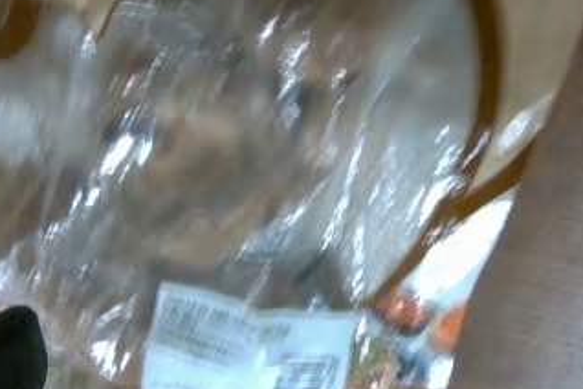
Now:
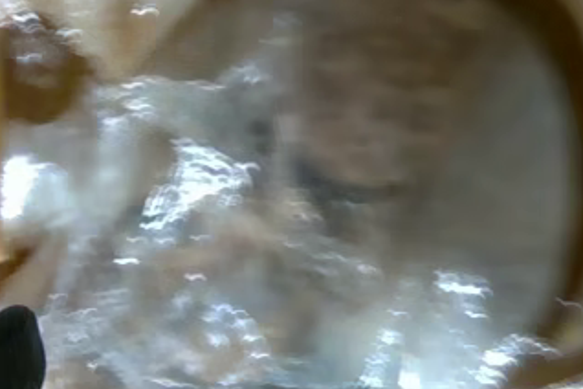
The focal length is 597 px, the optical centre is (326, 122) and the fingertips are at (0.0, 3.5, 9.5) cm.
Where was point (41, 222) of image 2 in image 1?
out of view
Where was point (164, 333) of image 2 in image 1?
[147, 236]
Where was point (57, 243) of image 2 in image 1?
[19, 175]
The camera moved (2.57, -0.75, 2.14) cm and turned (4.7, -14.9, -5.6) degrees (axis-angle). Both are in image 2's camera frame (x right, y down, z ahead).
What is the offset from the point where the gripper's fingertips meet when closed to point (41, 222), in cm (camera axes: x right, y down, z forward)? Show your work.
Same point in image 1: out of view, so can't triangulate
Estimated depth ~ 14.5 cm
Right of the camera = (x - centre x) * depth / focal length = (41 - 326) * 14.5 / 597 = -6.9 cm
Down from the camera = (y - centre y) * depth / focal length = (222 - 122) * 14.5 / 597 = 2.4 cm
From the fingertips = (right, down, depth) - fingertips = (-6.9, 2.4, 14.5) - (0.0, 3.5, 9.5) = (-6.9, -1.1, 5.0) cm
Between the fingers? no
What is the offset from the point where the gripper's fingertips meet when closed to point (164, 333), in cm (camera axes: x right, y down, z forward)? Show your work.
Same point in image 1: (147, 236)
Lens distortion: small
With the camera's turn undone = (147, 236) rotated by (-4.7, 14.9, 5.6) degrees = (293, 271)
Shift in x = 293 - 164 = 129 px
Pixels from centre = 293 - 326 = -33 px
Depth = (focal length * move right - pixels from centre * move ahead) / shift = (597 * 2.57 - (-33) * 2.14) / 129 = (1534.29 - (-70.62)) / 129 = 1604.91 / 129 = 12.4 cm
Right of the camera = (x - centre x) * depth / focal length = (164 - 326) * 12.4 / 597 = -3.4 cm
Down from the camera = (y - centre y) * depth / focal length = (333 - 122) * 12.4 / 597 = 4.4 cm
From the fingertips = (right, down, depth) - fingertips = (-3.4, 4.4, 12.4) - (0.0, 3.5, 9.5) = (-3.4, 0.9, 2.9) cm
Between the fingers? no
